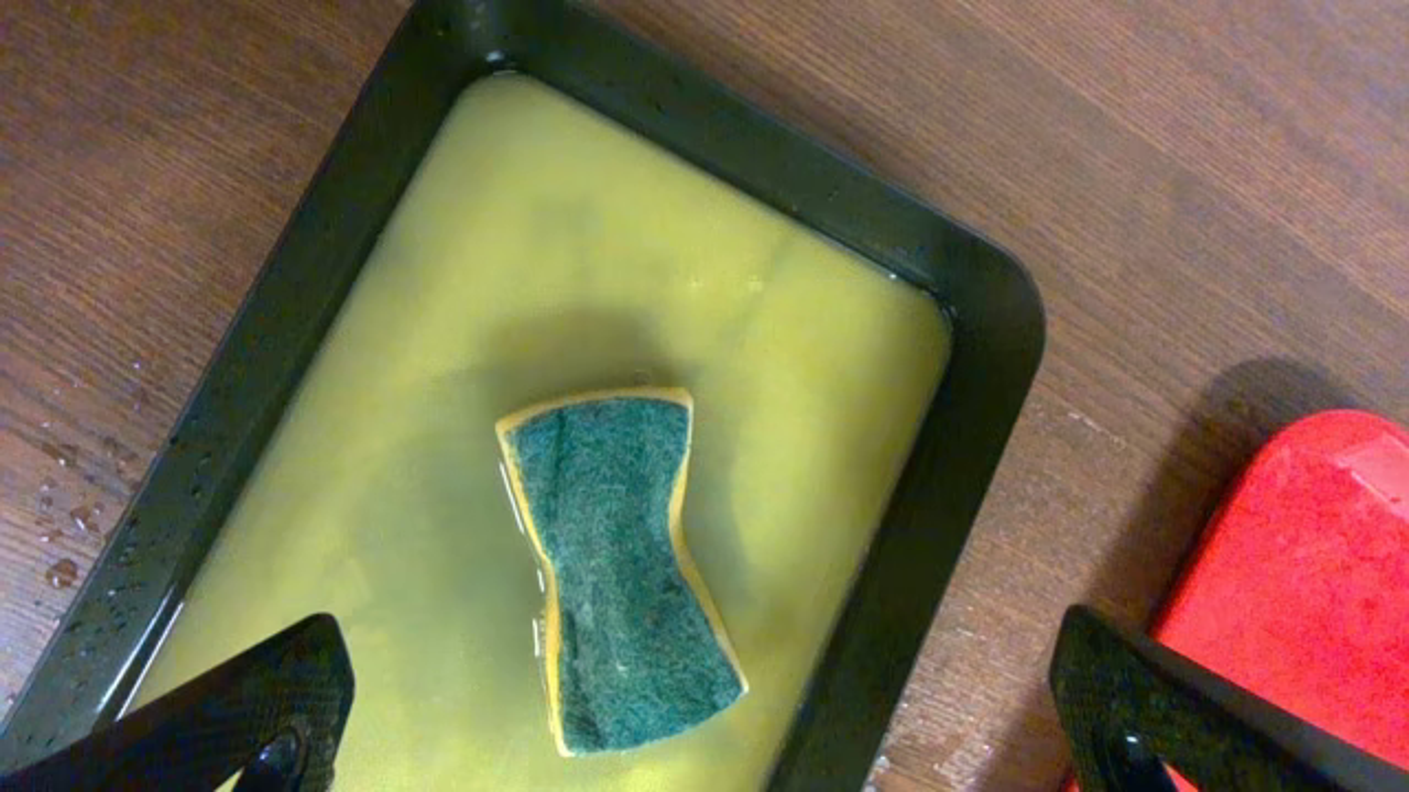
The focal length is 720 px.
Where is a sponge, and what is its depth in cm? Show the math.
Pixel: (643, 674)
Opposite edges: (589, 393), (654, 739)
Size in pixels = sqrt((654 - 589)**2 + (739 - 393)**2) = 352 px
Actual size ~ 9.2 cm
Depth = focal length * actual size / size in pixels = 720 * 9.2 / 352 = 18.8 cm
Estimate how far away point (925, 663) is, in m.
0.236
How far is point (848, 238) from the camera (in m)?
0.226
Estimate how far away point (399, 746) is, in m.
0.199
